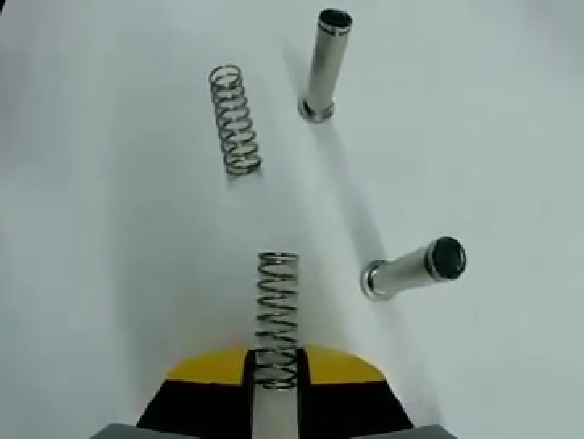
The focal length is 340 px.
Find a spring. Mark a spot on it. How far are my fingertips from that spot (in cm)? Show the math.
Where the fingertips would meet: at (273, 360), depth ≈ 12.5 cm
Spring: at (278, 294), depth ≈ 13.0 cm
Ahead = object depth − fingertip depth = 13.0 − 12.5 = 0.5 cm
Right of the fingertips ≈ 0.2 cm
Down from the fingertips ≈ -2.7 cm
Straight-line distance = √(ahead² + right² + down²) = √(0.5² + 0.2² + (-2.7)²) = 2.8 cm
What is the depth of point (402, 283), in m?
0.100
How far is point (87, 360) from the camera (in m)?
0.120
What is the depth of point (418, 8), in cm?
18.6
